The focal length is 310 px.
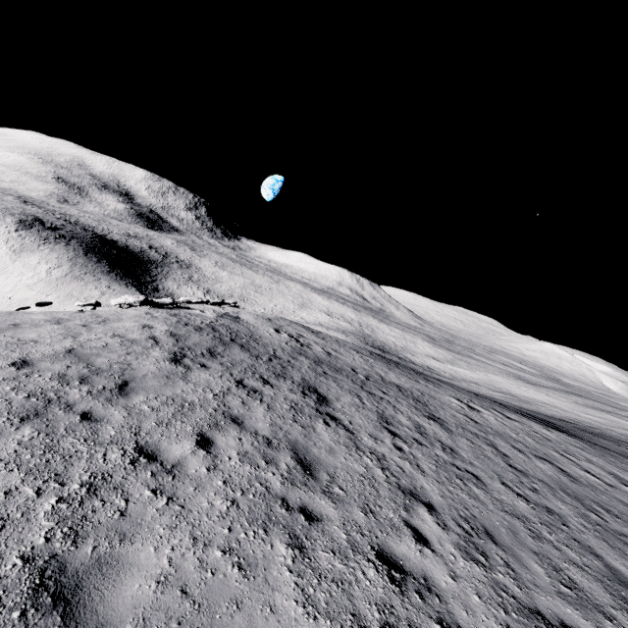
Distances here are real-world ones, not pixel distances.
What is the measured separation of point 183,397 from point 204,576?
13.9 feet

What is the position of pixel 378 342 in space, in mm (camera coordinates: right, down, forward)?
(15556, 7006, 76000)

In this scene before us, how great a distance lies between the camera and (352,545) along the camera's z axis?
4.70 meters

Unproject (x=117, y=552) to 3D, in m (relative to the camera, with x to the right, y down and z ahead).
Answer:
(-2.16, 2.63, 3.45)

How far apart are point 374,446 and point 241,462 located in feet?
12.6

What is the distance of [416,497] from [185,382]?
19.7 feet

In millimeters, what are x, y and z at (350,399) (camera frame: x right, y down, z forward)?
(1299, 3031, 11086)

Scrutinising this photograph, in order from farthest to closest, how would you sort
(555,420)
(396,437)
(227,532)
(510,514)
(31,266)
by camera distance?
(31,266) > (555,420) > (396,437) > (510,514) > (227,532)

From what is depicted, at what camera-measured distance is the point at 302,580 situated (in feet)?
12.7

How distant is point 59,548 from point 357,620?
11.1ft

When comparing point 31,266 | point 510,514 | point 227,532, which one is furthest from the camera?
point 31,266

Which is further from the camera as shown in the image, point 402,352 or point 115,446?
point 402,352

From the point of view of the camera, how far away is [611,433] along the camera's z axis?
37906 mm

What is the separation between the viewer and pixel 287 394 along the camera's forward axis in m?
9.54

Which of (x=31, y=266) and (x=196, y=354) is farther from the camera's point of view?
(x=31, y=266)

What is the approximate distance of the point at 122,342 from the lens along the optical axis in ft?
29.9

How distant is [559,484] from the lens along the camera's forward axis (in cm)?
1012

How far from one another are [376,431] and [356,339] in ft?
196

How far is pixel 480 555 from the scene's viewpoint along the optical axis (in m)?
5.45

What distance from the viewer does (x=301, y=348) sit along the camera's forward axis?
53.5ft

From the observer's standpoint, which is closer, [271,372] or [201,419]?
[201,419]

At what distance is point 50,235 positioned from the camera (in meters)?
64.5

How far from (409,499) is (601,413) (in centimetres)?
6700
